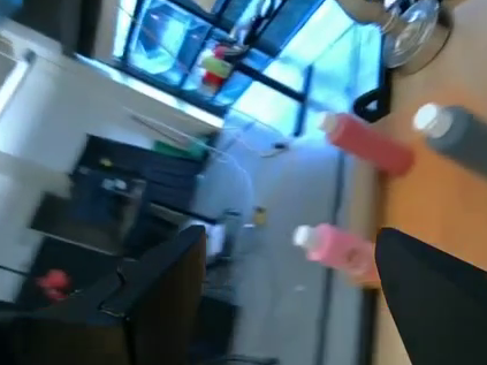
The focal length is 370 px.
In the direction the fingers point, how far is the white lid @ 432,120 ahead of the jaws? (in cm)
Roughly 24.5 centimeters ahead of the tips.
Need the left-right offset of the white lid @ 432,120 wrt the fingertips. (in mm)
It's 152 millimeters right.
